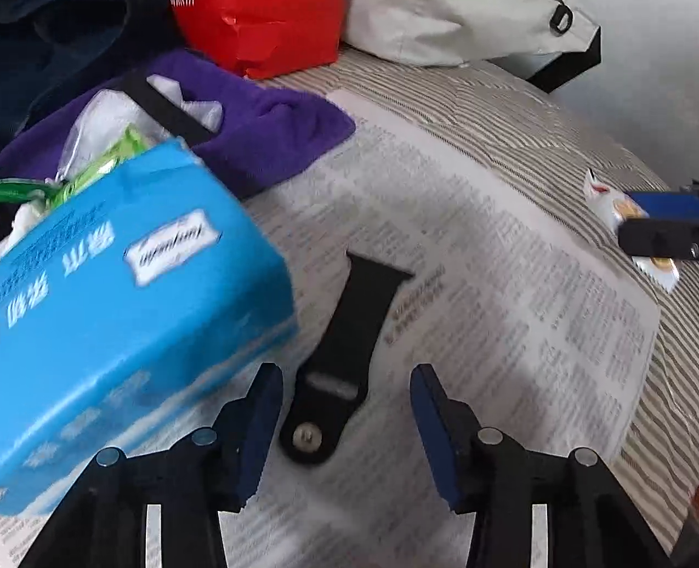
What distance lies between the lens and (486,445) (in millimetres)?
71

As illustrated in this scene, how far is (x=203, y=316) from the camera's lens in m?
0.078

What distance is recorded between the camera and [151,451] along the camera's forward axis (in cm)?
10.3

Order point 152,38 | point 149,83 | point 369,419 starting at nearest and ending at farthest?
point 369,419 → point 149,83 → point 152,38

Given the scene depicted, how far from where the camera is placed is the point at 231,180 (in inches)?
6.27

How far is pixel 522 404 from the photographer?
117mm

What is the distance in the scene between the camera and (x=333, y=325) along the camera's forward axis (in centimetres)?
13.7

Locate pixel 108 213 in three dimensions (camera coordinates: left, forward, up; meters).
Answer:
(0.078, 0.087, 0.023)

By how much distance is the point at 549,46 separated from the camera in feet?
0.779

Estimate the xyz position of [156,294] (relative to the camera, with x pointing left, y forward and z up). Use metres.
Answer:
(0.049, 0.076, -0.003)

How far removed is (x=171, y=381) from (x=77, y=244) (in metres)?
0.054

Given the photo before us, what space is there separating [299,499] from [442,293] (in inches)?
4.09

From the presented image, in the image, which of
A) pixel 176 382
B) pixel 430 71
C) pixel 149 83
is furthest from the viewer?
pixel 430 71

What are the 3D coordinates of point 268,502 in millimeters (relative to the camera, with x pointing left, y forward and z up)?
(28, 98, -77)

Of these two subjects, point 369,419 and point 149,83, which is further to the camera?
point 149,83

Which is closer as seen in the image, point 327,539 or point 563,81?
point 327,539

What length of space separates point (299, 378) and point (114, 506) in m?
0.084

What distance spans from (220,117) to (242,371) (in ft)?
0.551

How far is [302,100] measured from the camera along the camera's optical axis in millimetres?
168

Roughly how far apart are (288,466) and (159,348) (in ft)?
0.211

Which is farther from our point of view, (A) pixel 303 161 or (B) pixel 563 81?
(B) pixel 563 81

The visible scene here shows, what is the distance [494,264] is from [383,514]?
123 mm

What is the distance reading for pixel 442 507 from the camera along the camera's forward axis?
97mm
